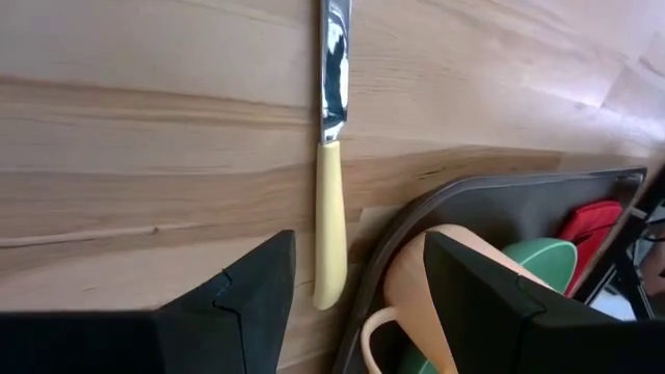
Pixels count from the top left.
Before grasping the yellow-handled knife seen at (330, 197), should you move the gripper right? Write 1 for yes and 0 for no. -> 0
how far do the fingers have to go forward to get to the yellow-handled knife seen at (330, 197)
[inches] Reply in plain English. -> Along the tool axis, the yellow-handled knife seen at (330, 197) sits beyond the tool tip by 2.4 inches.
